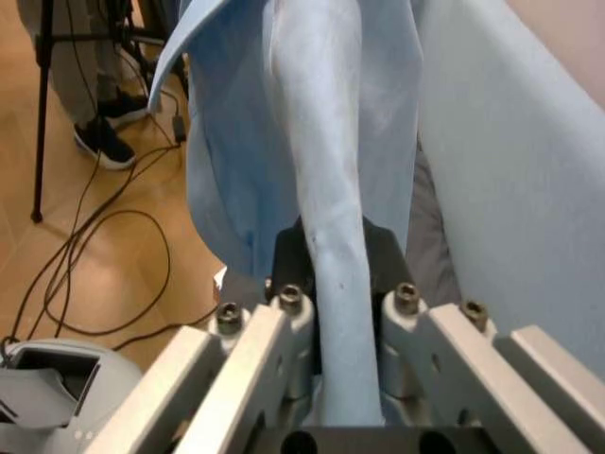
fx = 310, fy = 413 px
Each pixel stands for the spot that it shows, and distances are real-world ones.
(1) How far off is point column 587, row 329 from point column 539, row 108?
Solution: Around 37.3 centimetres, point to point.
(2) Tell me which of point column 587, row 329 and point column 548, row 259 sits nearer to the lens.
Solution: Point column 587, row 329 is in front.
(3) Order point column 593, row 361 and point column 536, row 118 by distance to the camera: which is closest?
Solution: The nearer one is point column 593, row 361.
(4) What is the distance between the camera and point column 542, row 94?
Solution: Roughly 68.9 centimetres from the viewpoint.
(5) Please report the distance between the lens and point column 539, row 108.
Solution: The camera is 67.8 centimetres from point column 539, row 108.
(6) What's the depth to point column 534, row 117?
Solution: 68.8 centimetres, roughly.
